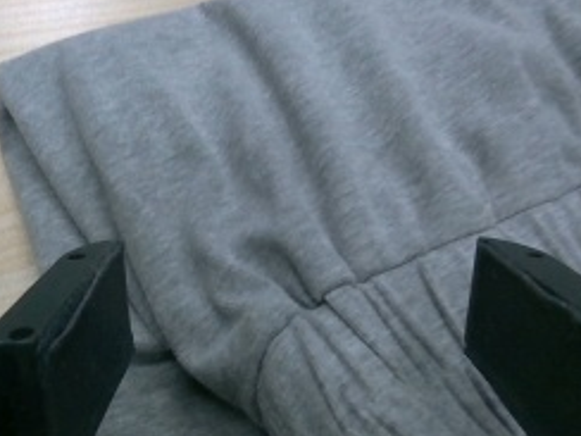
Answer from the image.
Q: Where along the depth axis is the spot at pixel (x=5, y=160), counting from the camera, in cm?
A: About 15.1 centimeters
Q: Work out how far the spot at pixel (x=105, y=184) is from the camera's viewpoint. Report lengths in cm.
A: About 11.7 centimeters
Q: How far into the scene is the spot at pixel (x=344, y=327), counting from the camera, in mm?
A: About 97 millimeters
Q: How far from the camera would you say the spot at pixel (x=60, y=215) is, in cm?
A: About 12.6 centimeters
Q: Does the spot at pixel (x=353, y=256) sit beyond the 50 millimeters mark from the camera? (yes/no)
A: Yes
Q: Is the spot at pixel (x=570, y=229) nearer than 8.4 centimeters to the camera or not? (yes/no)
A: No
